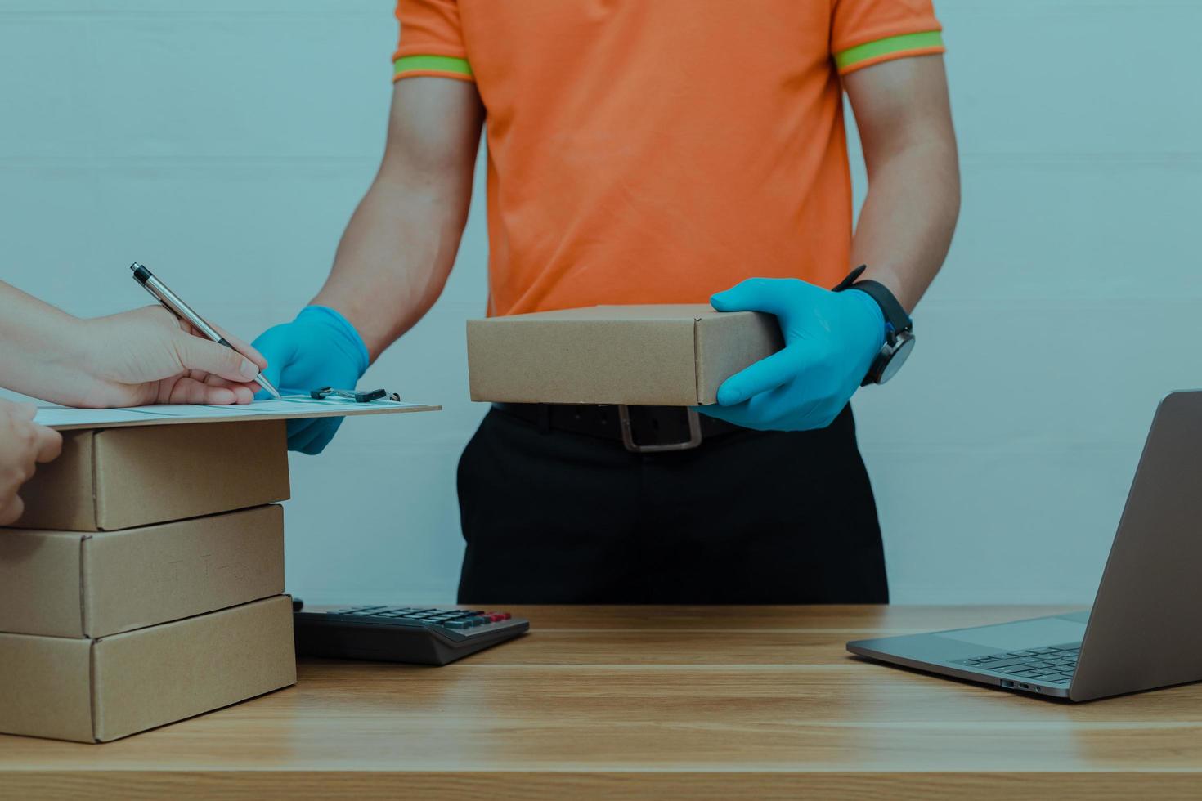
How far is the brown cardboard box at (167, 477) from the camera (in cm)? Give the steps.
Edges: (22, 489), (289, 470)
Real size ≈ 18.0 cm
Size in the image = √((289 − 22)² + (489 − 470)²) = 268 px
Focal length ≈ 3090 px
Depth = focal length × real size / size in the image = 3090 × 18.0 / 268 = 207.5 cm
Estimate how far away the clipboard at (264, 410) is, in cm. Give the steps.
Edges: (35, 416), (436, 410)
Real size ≈ 27.2 cm
Size in the image = √((436 − 35)² + (416 − 410)²) = 401 px
Depth = focal length × real size / size in the image = 3090 × 27.2 / 401 = 209.6 cm
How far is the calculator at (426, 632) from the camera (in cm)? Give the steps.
Edges: (293, 620), (528, 632)
Real size ≈ 17.1 cm
Size in the image = √((528 − 293)² + (632 − 620)²) = 235 px
Depth = focal length × real size / size in the image = 3090 × 17.1 / 235 = 224.8 cm
